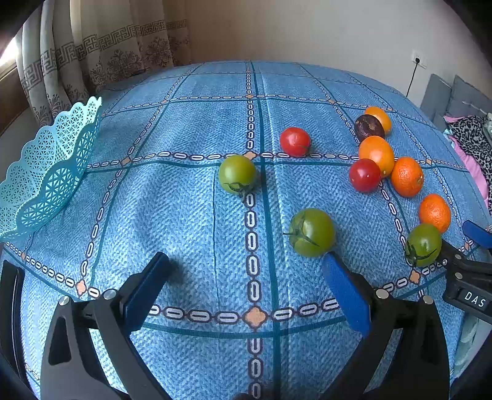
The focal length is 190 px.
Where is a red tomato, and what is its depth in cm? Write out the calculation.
Pixel: (294, 142)
Endpoints: (279, 142), (311, 142)
Size in the image = 311 - 279 = 32 px
True size: about 2.7 cm
Depth = focal length * true size / size in the image = 190 * 2.7 / 32 = 16.0 cm
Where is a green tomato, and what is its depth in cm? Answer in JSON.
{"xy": [312, 232], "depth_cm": 9.9}
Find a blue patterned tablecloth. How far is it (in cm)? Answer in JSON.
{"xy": [191, 123], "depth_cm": 19.7}
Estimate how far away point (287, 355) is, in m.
0.078
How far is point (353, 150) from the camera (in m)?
0.175
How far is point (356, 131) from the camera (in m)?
0.182
